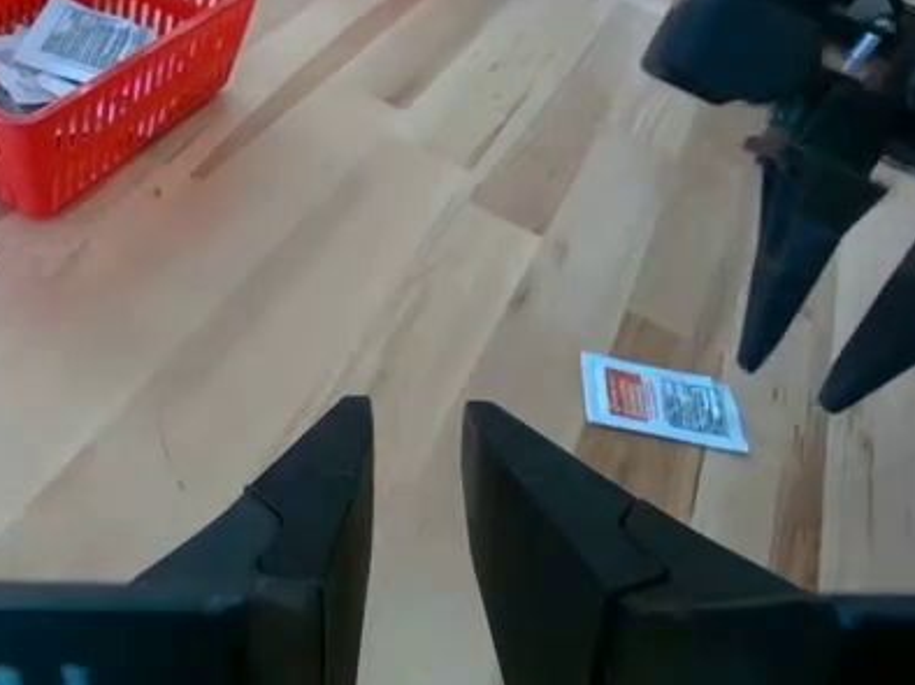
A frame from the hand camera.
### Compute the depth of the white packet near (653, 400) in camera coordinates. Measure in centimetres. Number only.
28.4

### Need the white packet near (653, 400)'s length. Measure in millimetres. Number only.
62

